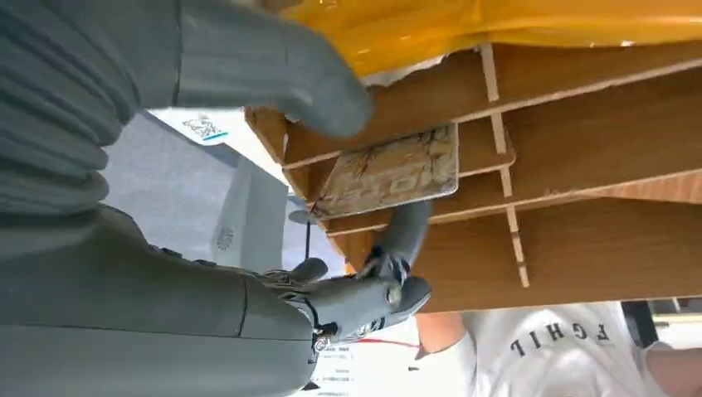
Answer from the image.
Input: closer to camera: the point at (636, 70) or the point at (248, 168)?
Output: point at (636, 70)
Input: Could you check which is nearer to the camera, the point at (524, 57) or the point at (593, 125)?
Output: point at (524, 57)
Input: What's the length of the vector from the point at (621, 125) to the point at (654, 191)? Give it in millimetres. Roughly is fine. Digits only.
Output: 47
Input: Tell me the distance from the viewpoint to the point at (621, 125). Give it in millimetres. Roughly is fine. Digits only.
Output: 159
